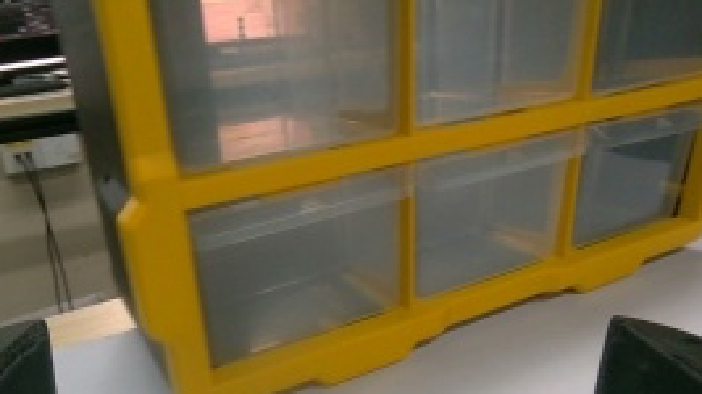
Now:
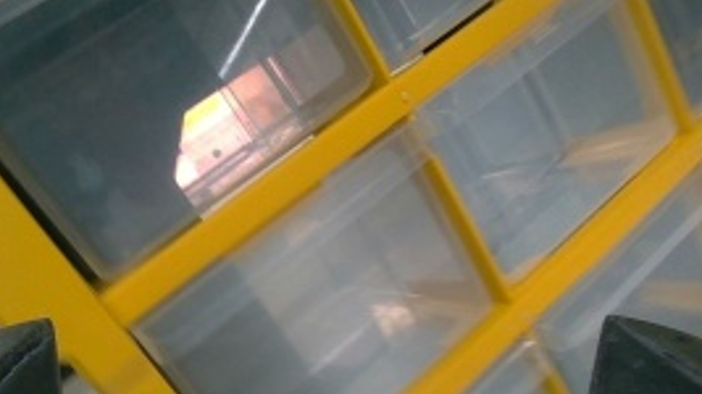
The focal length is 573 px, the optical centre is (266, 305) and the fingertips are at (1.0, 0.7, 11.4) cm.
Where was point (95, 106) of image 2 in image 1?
out of view
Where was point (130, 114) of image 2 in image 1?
out of view
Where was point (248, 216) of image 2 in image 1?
out of view
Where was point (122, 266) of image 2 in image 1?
out of view
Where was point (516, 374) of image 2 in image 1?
[387, 185]
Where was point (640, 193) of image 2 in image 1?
[531, 119]
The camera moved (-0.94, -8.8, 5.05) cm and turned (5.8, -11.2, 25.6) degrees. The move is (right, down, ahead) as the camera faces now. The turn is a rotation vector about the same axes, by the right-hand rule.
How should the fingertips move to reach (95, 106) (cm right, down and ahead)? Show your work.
Same point in image 1: out of view, so can't triangulate
Depth: about 16.6 cm
Right of the camera = (x - centre x) * depth / focal length = (95 - 266) * 16.6 / 573 = -5.0 cm
Down from the camera = (y - centre y) * depth / focal length = (106 - 305) * 16.6 / 573 = -5.8 cm
From the fingertips = (right, down, depth) - fingertips = (-5.0, -5.8, 16.6) - (1.0, 0.7, 11.4) = (-6.0, -6.5, 5.2) cm
If I closed now, would that point be between the fingertips? no
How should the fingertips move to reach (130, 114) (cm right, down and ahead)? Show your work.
Same point in image 1: out of view, so can't triangulate
Depth: about 16.9 cm
Right of the camera = (x - centre x) * depth / focal length = (130 - 266) * 16.9 / 573 = -4.0 cm
Down from the camera = (y - centre y) * depth / focal length = (114 - 305) * 16.9 / 573 = -5.6 cm
From the fingertips = (right, down, depth) - fingertips = (-4.0, -5.6, 16.9) - (1.0, 0.7, 11.4) = (-5.0, -6.3, 5.5) cm
If I closed now, would that point be between the fingertips? no
